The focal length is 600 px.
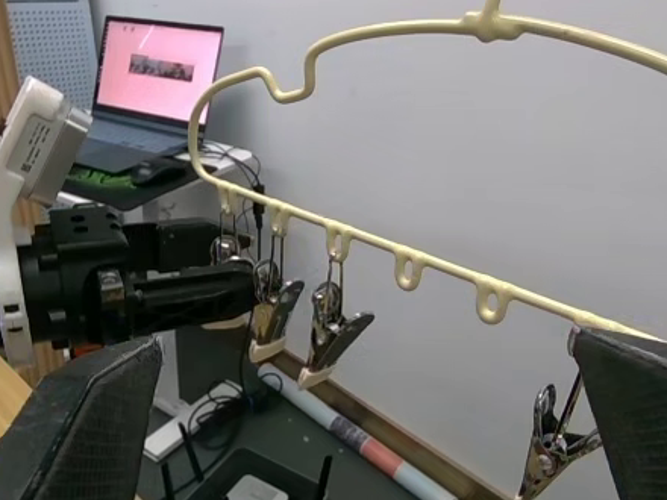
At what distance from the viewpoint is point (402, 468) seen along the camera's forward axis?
3.822ft

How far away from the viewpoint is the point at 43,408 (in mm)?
71

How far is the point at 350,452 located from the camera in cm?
123.8

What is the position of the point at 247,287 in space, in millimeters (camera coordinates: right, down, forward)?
(-39, 17, 270)

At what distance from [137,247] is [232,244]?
45mm

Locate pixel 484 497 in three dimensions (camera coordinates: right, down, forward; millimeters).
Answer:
(288, 473, 1105)

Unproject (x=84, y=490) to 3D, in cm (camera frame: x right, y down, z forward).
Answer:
(-3.0, 2.9, 6.9)

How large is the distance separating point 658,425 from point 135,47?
141.2 cm

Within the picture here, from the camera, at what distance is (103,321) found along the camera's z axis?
0.240m

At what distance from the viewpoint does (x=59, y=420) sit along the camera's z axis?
0.224 ft

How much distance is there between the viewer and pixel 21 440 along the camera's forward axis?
66 mm

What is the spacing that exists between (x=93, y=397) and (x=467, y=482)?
1172mm

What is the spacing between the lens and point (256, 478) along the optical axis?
1.087 metres

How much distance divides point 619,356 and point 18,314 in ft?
0.700

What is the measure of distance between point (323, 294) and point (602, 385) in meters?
0.195

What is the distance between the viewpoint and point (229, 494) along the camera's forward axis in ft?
3.420

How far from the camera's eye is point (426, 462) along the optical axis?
46.64 inches
